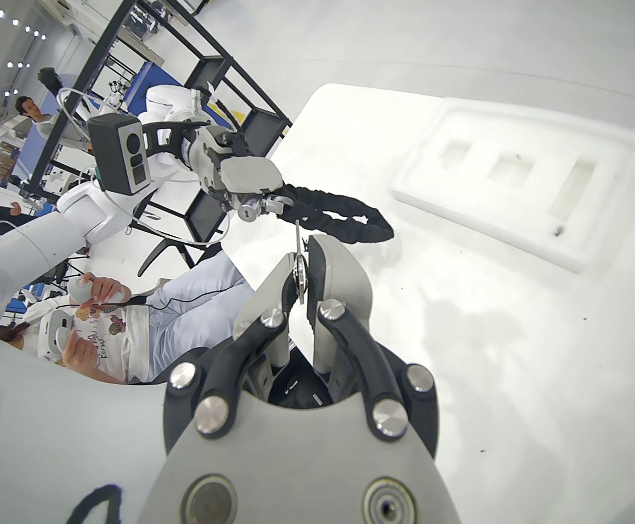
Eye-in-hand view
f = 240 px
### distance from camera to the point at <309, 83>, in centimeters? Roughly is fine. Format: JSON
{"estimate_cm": 166}

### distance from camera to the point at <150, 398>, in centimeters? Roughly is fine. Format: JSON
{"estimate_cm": 36}

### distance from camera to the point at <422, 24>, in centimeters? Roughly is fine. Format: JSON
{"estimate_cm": 125}

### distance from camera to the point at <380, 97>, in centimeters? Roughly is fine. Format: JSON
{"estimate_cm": 56}

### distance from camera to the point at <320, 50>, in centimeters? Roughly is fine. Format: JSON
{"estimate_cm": 170}

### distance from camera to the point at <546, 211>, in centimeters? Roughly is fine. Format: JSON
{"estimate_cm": 31}

